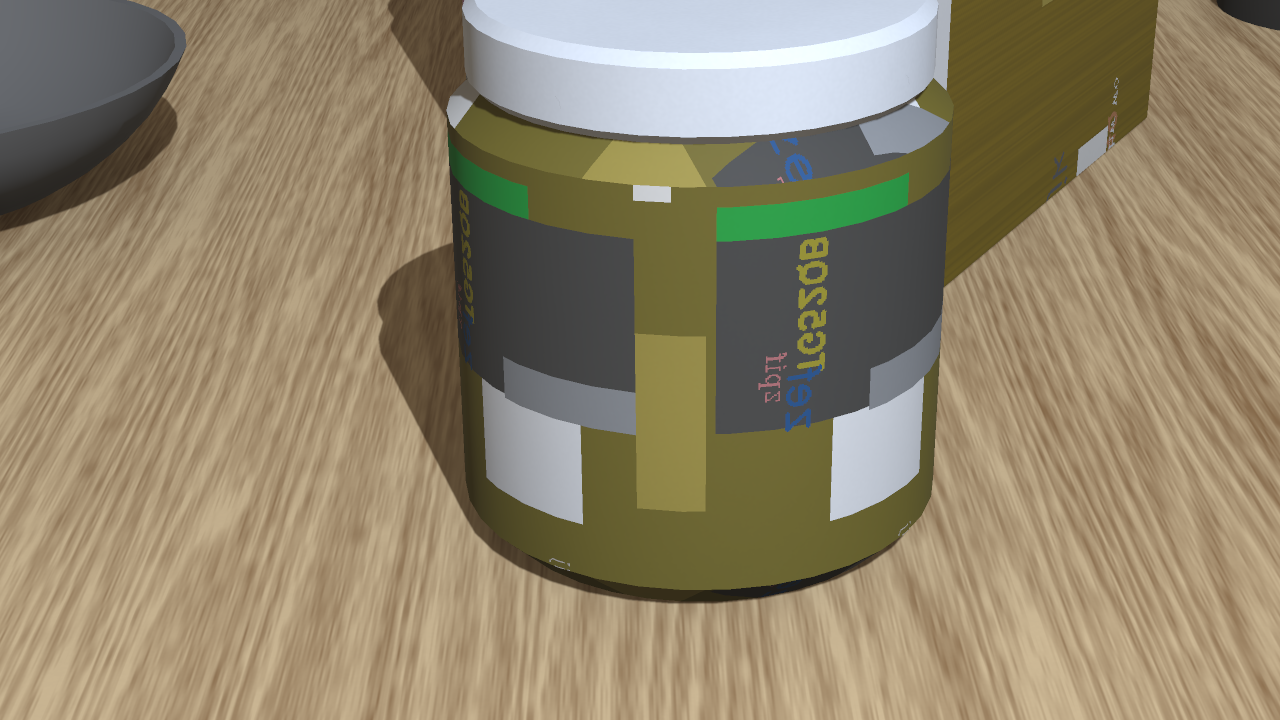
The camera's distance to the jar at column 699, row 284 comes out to 32.7 centimeters.
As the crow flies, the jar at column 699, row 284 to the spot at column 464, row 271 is 5.0 centimeters.
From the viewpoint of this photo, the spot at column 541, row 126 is 33.2 centimeters away.
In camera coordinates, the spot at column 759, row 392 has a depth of 33.6 centimeters.
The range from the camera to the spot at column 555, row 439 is 34.7 centimeters.
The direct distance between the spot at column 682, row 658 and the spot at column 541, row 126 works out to 9.1 centimeters.
